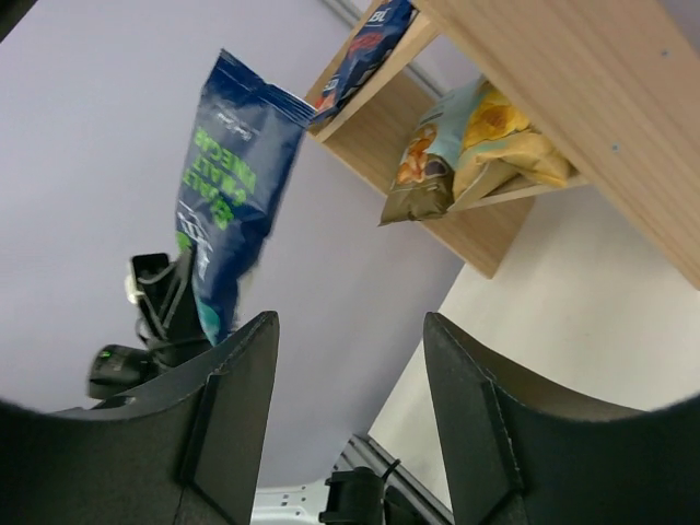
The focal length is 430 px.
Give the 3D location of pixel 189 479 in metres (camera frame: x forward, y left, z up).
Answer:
(0.071, 0.028, -0.036)

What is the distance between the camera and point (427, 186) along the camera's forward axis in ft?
2.07

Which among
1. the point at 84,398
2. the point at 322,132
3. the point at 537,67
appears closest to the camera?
the point at 537,67

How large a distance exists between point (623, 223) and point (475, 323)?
29.3 cm

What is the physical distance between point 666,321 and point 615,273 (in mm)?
113

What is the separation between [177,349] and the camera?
380mm

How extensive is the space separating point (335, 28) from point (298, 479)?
0.93 meters

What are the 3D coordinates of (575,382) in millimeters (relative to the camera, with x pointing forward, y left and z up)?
(547, -285, -148)

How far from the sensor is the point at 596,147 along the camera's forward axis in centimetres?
41.1

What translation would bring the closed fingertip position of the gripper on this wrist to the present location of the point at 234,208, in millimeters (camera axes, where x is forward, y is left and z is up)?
(136, 78, 59)

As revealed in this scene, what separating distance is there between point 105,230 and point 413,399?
63.8cm

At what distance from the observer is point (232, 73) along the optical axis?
289mm

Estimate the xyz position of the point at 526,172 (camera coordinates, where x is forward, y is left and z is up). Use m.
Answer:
(0.453, -0.183, 0.101)

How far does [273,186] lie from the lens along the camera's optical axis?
0.27 m

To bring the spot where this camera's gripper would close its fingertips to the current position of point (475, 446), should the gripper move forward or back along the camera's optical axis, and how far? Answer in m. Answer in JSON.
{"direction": "back", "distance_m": 0.060}

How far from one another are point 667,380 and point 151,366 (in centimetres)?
54.6

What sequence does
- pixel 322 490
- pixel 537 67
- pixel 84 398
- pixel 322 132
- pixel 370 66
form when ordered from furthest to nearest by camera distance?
pixel 84 398 → pixel 322 132 → pixel 322 490 → pixel 370 66 → pixel 537 67

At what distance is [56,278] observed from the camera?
0.72 metres

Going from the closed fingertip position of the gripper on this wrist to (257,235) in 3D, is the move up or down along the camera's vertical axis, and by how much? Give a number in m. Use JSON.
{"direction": "up", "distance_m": 0.040}

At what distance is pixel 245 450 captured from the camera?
106 mm

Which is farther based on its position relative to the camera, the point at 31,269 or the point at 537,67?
the point at 31,269

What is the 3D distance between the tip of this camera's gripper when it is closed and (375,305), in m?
0.78

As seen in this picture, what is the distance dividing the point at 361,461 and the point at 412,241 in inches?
18.34

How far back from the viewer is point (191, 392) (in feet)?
0.26

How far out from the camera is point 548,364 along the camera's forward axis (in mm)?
599

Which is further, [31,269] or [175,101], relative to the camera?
[175,101]

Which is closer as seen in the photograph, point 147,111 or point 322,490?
point 322,490
